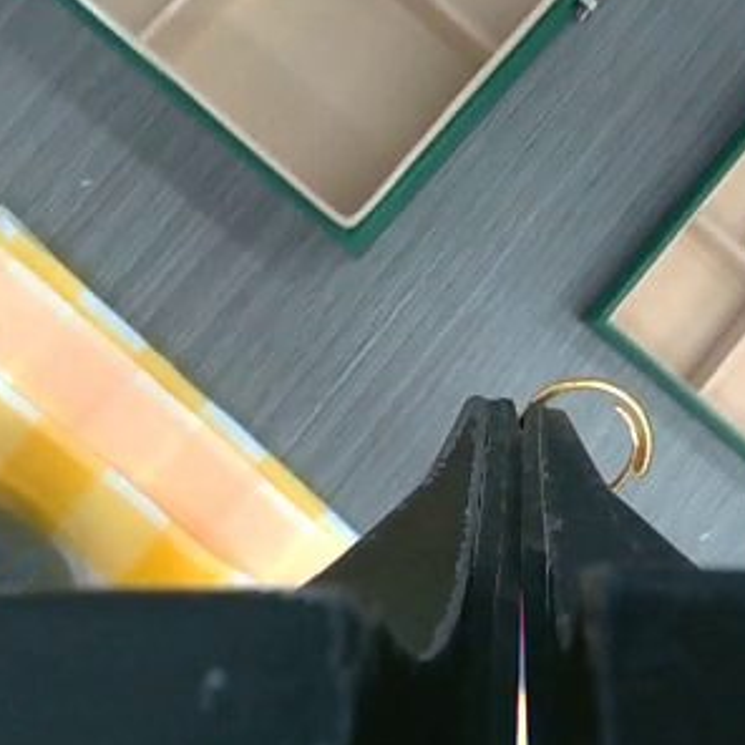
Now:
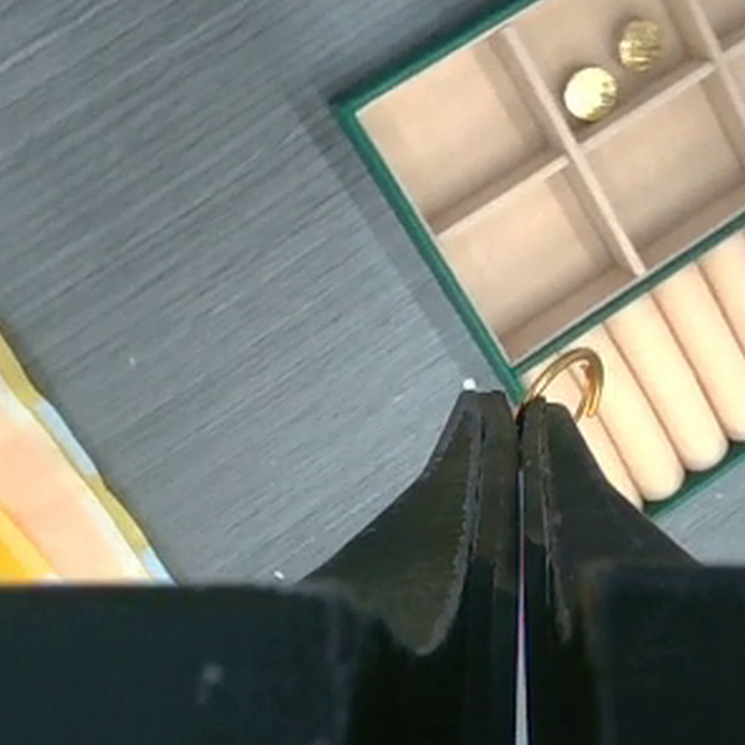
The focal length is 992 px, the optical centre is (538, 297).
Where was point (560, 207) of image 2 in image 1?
out of view
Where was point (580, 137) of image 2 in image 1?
out of view
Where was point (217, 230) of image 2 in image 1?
hidden
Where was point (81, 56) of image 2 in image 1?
[397, 347]
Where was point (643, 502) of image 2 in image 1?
out of view
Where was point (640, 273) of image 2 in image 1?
out of view
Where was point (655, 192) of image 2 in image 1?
out of view
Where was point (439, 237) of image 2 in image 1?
[700, 391]
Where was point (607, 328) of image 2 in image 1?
out of view
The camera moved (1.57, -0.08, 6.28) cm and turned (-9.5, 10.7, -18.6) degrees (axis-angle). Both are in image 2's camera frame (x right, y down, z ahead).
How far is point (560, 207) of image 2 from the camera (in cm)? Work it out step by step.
In image 1: out of view, so can't triangulate
Estimated depth ≈ 29.2 cm
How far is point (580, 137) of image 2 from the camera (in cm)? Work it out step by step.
In image 1: out of view, so can't triangulate
Estimated depth ≈ 28.1 cm
